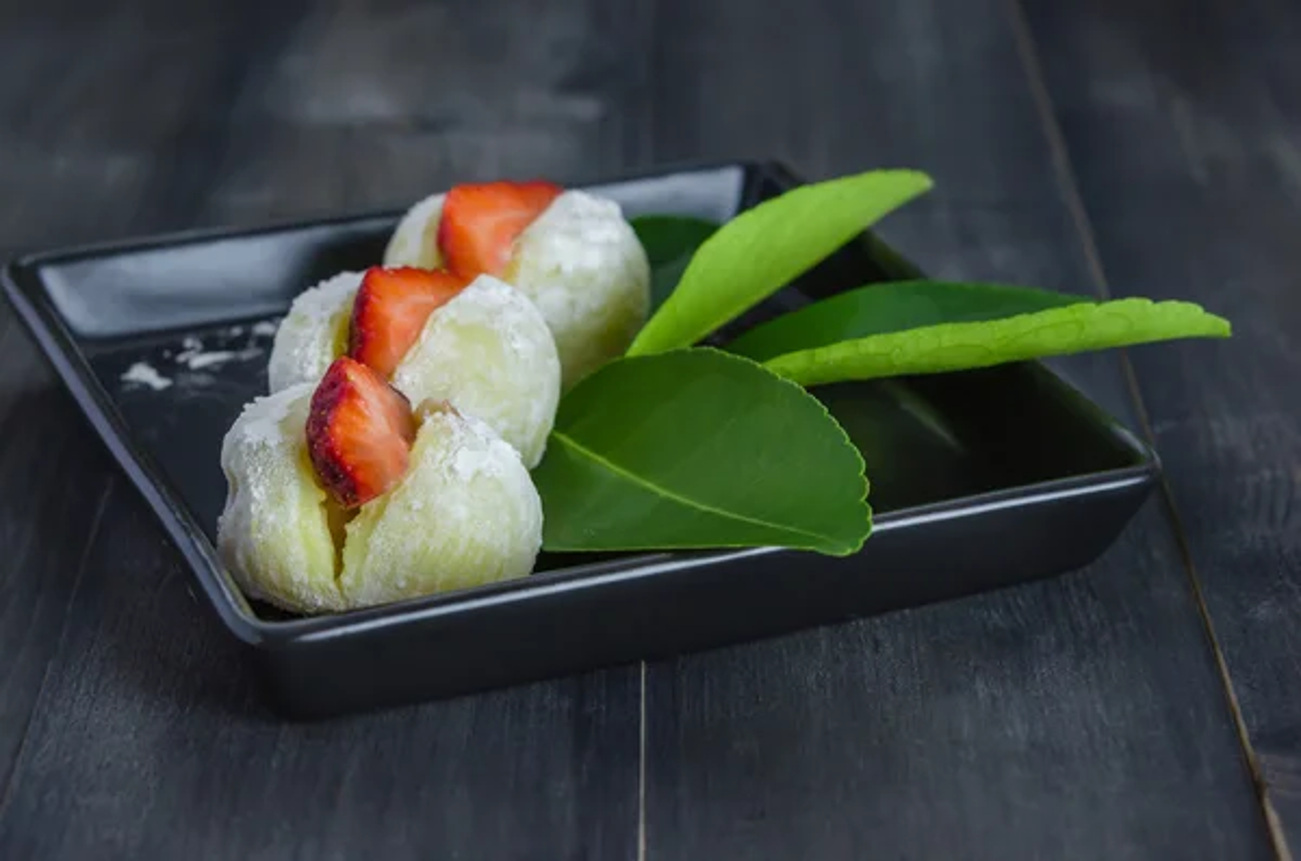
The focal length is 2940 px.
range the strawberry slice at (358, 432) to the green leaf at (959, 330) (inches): 4.0
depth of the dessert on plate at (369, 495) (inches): 17.8
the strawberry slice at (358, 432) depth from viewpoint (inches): 17.8
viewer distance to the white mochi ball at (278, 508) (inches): 17.7
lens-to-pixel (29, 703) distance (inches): 18.4
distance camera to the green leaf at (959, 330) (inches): 19.1
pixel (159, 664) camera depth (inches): 18.6
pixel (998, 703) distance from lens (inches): 18.2
